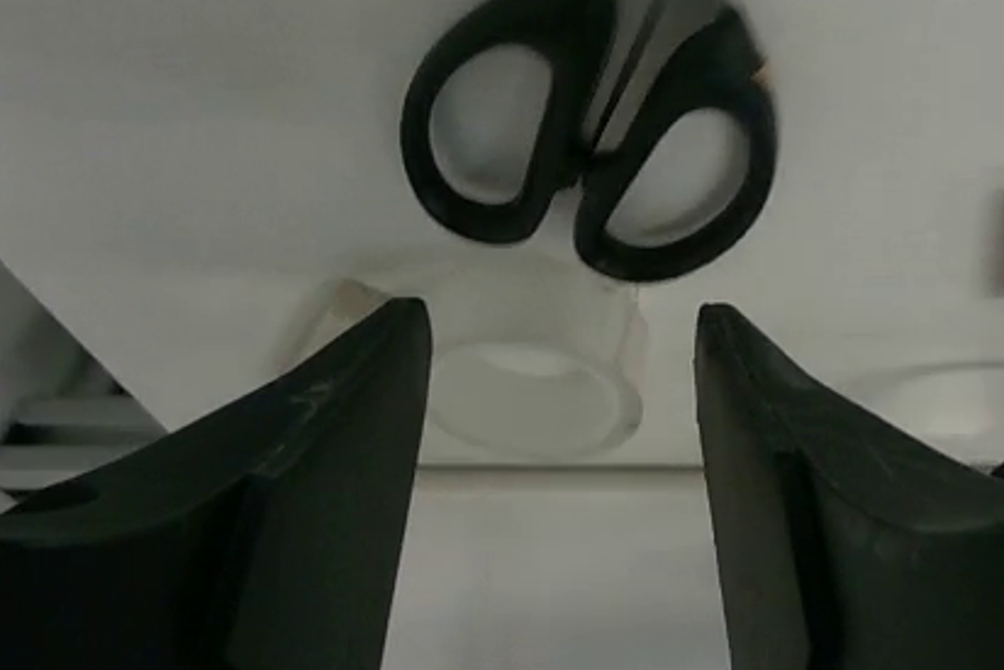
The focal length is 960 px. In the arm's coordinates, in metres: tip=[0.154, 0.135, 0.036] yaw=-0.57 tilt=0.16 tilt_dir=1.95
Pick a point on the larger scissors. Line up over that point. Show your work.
Larger scissors: at (603, 115)
Spot straight below the gripper: (583, 193)
Offset right in the image ≈ 0.003 m
Offset up in the image ≈ 0.016 m
Image right, in the arm's axes = (cos(yaw), sin(yaw)) = (cos(-0.57), sin(-0.57)) = (0.842, -0.540)
Image up, in the arm's axes = (-sin(yaw), cos(yaw)) = (0.540, 0.842)
Move = offset right * image right + offset up * image up = 0.003 * (0.842, -0.540) + 0.016 * (0.540, 0.842) = (0.011, 0.012) m
Goal = tip + move = (0.154, 0.135) + (0.011, 0.012) = (0.165, 0.147) m
Distance to move = sqrt(0.011^2 + 0.012^2) = 0.016 m
Lined up to begin with (within 0.02 m)? 0.016 < 0.02, so yes
